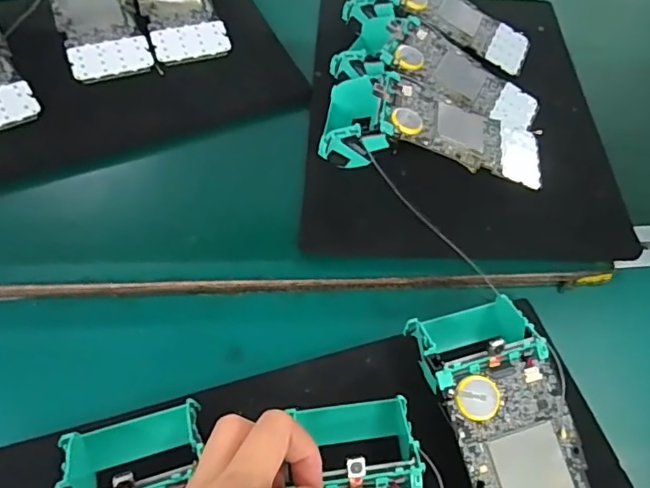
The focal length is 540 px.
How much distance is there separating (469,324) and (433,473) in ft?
0.37

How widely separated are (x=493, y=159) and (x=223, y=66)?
0.871ft

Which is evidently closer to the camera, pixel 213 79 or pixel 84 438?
pixel 84 438

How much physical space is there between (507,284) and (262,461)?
0.755 ft

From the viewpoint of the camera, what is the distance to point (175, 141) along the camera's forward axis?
0.48m

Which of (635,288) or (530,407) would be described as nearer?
(530,407)

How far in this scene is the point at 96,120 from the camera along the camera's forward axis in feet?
1.59

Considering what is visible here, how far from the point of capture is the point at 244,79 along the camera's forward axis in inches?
20.20

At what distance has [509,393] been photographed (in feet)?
0.95

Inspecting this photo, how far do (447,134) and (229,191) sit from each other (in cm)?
17.7

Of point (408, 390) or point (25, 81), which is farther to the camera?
point (25, 81)

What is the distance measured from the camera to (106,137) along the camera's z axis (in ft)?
1.56

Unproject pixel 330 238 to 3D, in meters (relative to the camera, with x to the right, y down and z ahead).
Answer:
(0.005, -0.003, 0.398)

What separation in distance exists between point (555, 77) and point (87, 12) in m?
0.43

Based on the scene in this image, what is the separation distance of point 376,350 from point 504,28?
0.37m

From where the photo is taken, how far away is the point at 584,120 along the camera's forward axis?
0.47 meters

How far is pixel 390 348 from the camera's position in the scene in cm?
35.0

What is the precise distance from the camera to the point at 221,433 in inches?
9.50

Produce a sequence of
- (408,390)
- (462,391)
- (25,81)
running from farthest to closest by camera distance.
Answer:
1. (25,81)
2. (408,390)
3. (462,391)

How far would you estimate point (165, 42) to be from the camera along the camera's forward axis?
0.53 m

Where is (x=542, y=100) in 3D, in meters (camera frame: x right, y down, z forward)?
(0.197, -0.129, 0.483)

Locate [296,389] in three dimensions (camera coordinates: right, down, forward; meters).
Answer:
(-0.018, 0.091, 0.337)

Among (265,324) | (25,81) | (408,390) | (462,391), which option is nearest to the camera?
(462,391)
